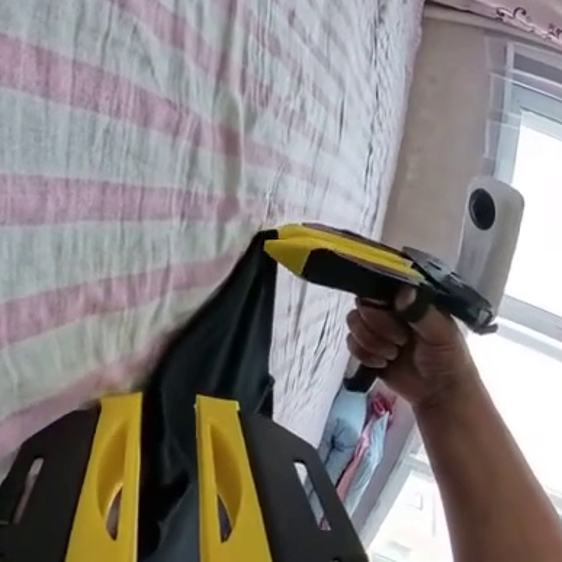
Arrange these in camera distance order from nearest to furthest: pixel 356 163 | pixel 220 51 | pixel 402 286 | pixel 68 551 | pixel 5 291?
1. pixel 68 551
2. pixel 5 291
3. pixel 220 51
4. pixel 402 286
5. pixel 356 163

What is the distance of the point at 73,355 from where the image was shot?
134 millimetres

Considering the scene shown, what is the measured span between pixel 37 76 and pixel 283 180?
25.6cm

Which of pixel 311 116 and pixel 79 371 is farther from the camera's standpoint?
pixel 311 116

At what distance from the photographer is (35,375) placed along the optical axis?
11.4 centimetres

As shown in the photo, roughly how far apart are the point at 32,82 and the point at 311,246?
0.210 metres

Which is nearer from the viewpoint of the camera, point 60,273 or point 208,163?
point 60,273

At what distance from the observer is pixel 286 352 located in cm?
49.9

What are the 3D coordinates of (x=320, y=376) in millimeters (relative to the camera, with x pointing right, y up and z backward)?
(87, -197, -862)

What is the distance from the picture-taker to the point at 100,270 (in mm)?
145

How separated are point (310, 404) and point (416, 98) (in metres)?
1.496

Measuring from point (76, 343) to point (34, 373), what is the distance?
24 mm

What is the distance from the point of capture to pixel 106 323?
15.3 cm

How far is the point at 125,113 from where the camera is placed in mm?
138

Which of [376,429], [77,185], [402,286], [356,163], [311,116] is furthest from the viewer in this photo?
[376,429]

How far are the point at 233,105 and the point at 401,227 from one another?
1679 millimetres

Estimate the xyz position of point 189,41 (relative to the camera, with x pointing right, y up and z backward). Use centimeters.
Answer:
(-3.2, 10.8, -16.8)

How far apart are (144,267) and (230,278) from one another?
105mm

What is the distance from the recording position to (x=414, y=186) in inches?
69.86

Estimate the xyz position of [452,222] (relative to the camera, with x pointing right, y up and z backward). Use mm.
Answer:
(744, 276, -1769)

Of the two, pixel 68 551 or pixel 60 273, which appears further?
pixel 60 273

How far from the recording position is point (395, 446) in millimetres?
1865

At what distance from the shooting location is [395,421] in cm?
184.8
